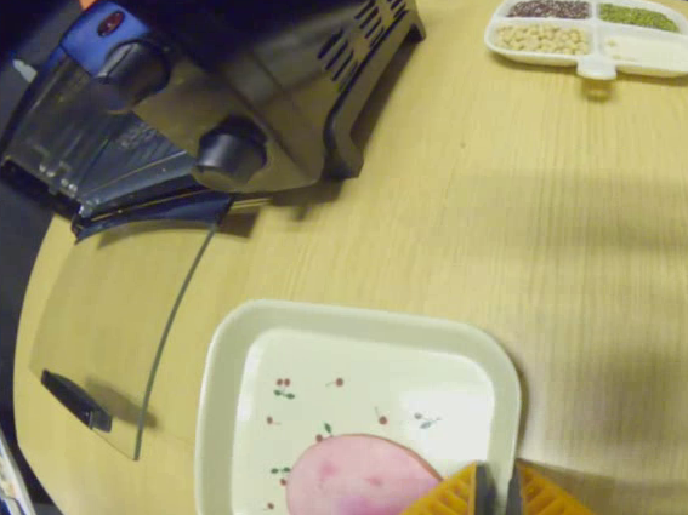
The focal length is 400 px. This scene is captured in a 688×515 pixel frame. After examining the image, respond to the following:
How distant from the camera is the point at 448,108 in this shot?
0.700ft

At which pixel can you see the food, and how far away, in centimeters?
(353, 490), 12.9 centimeters

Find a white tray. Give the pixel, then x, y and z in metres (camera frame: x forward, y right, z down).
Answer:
(365,332), at (0.160, 0.009, 0.035)

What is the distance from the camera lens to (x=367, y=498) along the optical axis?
0.410 ft

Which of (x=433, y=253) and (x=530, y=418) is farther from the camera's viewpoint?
(x=433, y=253)

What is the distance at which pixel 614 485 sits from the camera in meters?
0.089

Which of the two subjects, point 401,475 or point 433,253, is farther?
point 433,253

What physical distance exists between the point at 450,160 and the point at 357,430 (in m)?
0.153

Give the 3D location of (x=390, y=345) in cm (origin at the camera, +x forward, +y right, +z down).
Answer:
(15.6, 1.8, 4.1)

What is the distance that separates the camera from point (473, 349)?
134 mm

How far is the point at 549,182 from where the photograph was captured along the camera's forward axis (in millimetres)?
159

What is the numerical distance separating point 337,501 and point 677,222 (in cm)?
19.9

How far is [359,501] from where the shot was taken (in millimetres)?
126

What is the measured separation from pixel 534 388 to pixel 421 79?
23.1 cm

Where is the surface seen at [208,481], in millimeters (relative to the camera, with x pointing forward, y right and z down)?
(162, -84, 120)

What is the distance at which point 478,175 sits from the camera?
179 millimetres

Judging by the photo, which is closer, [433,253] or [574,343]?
[574,343]

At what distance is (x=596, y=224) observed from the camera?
13.8cm

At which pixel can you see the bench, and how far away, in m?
(681, 278), 0.110 m

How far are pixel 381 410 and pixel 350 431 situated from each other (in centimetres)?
1.8
